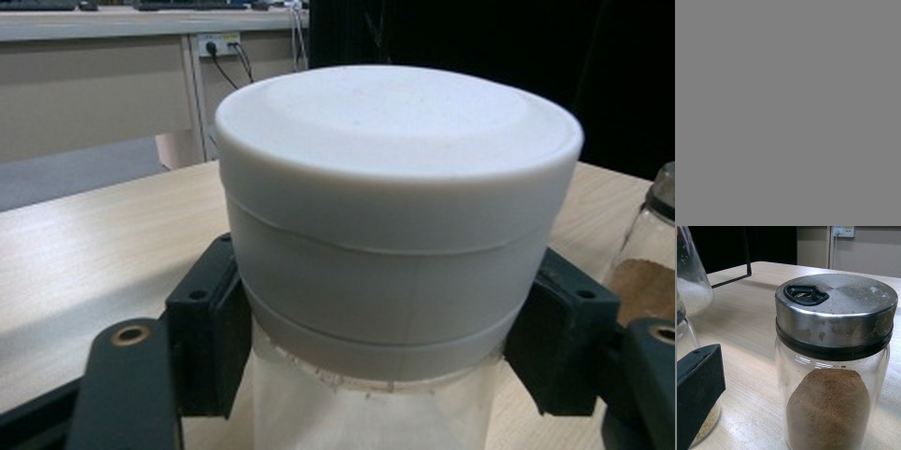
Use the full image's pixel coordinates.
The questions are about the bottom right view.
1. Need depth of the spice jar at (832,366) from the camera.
84 millimeters
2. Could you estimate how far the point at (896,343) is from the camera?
242 millimeters
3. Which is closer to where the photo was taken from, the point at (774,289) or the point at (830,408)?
the point at (830,408)
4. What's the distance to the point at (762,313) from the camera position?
336 millimeters
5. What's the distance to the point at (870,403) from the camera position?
101 millimeters
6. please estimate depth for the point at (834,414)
97 millimeters
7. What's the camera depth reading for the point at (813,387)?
92 millimeters
